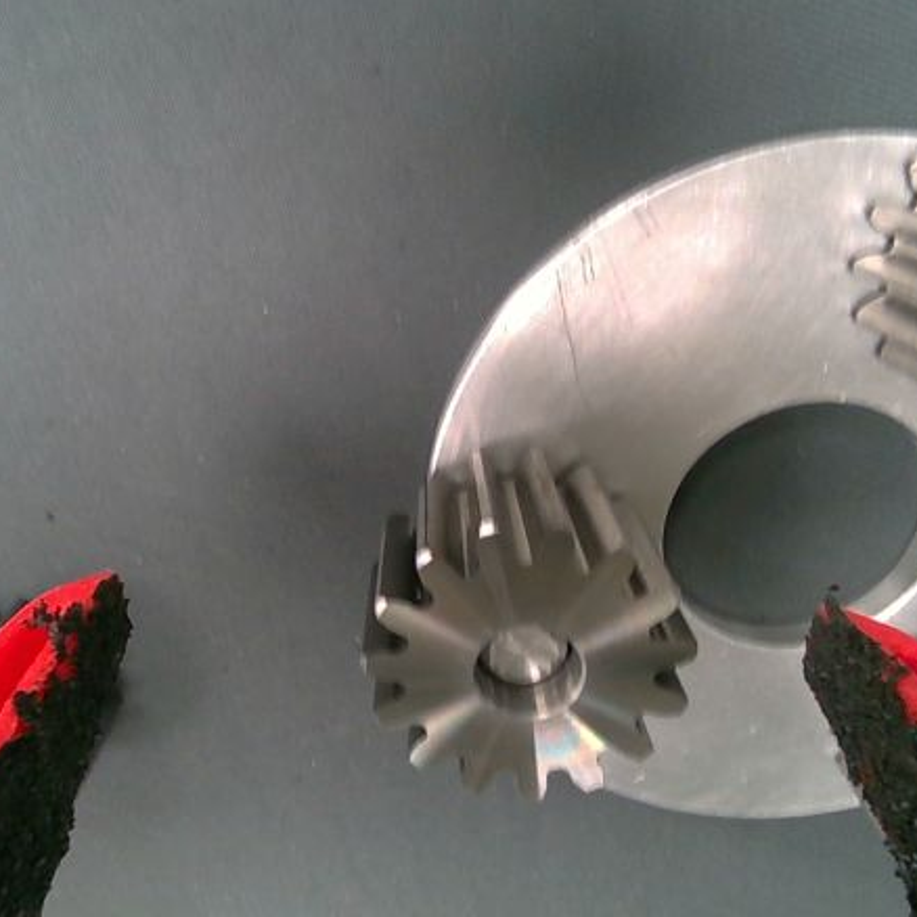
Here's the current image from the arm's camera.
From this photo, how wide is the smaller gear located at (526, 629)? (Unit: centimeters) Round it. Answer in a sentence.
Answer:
To grasp the smaller gear located at (526, 629), the gripper must open about 5 cm.
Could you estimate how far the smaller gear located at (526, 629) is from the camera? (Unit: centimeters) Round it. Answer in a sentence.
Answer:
Looking through the camera, the smaller gear located at (526, 629) is about 12 cm away.
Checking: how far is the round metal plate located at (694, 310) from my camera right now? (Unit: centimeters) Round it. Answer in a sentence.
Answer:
The round metal plate located at (694, 310) lies at roughly 13 cm from the camera.
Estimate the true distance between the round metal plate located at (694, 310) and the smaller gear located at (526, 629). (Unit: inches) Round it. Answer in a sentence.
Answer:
The vector from the round metal plate located at (694, 310) to the smaller gear located at (526, 629) has a length of 2 in.
